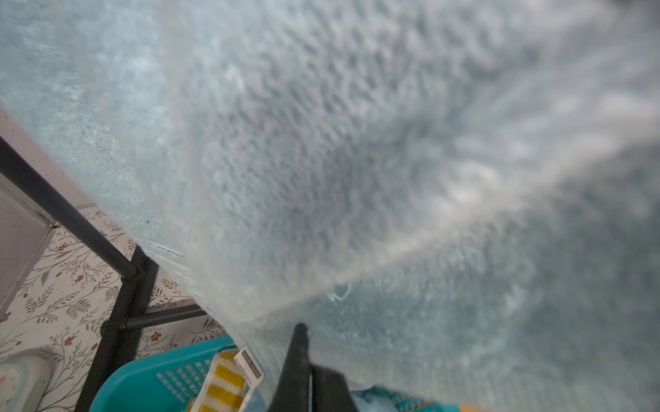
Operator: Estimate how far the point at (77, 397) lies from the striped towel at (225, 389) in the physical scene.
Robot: 27.9 cm
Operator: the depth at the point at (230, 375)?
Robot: 22.0 cm
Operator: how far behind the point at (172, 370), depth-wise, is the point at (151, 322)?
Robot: 10.3 cm
